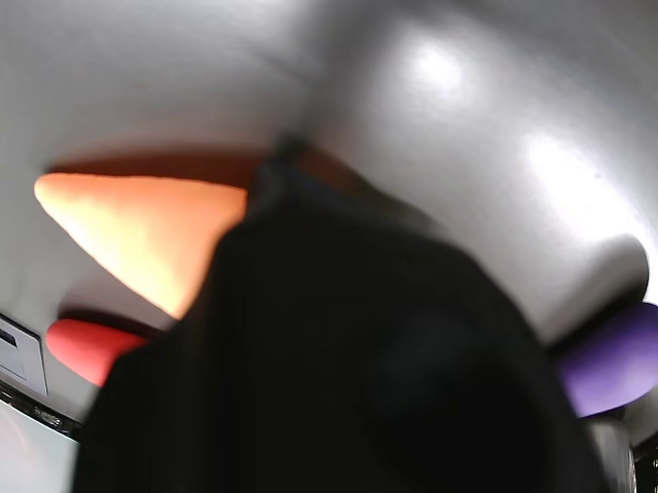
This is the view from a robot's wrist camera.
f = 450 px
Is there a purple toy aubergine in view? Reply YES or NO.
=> YES
